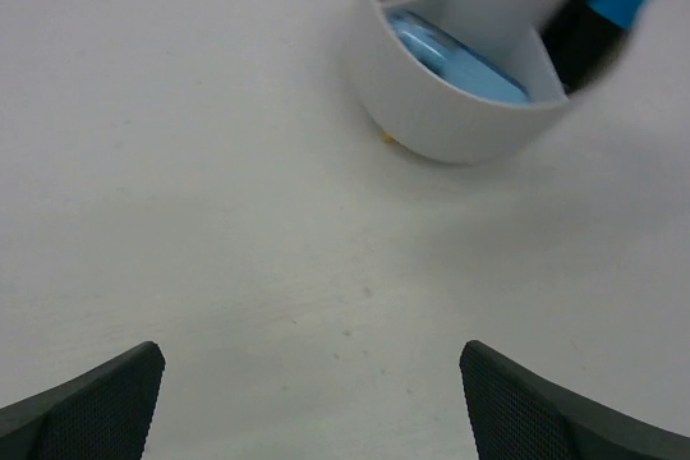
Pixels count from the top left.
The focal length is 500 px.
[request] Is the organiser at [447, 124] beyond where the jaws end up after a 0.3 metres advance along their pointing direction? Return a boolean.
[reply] false
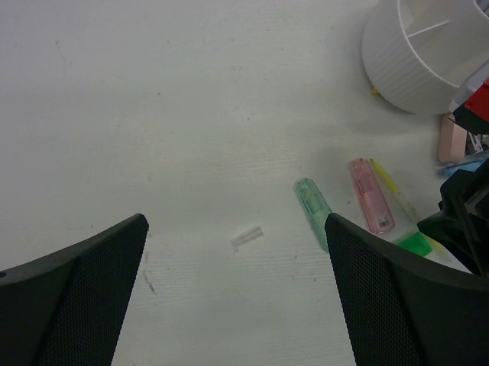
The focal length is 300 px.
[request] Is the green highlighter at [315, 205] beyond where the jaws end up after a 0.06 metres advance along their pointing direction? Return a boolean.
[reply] true
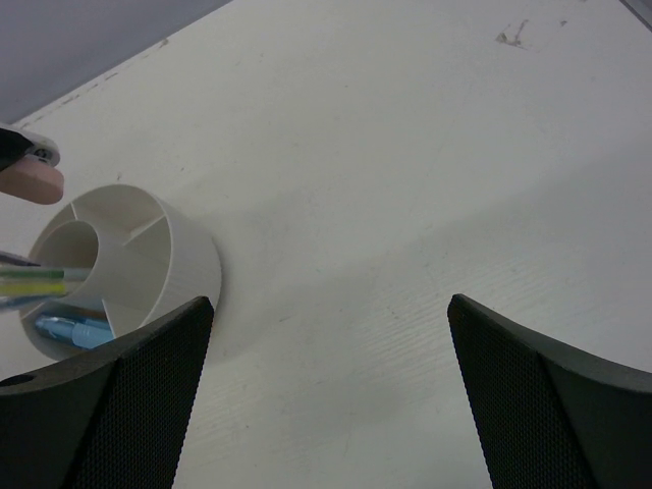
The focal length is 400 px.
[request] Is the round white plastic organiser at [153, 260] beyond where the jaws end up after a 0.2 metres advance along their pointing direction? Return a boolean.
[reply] false
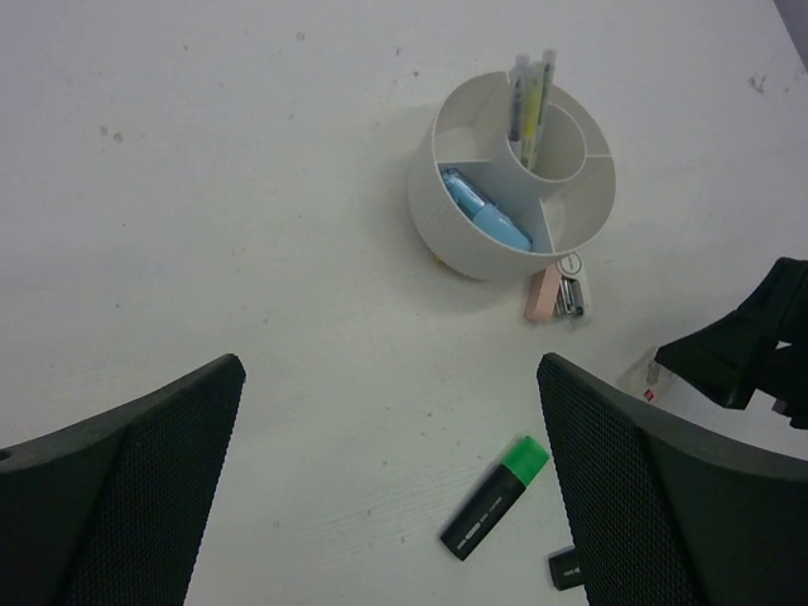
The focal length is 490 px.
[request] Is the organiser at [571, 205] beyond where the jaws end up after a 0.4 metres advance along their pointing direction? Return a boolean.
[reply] false
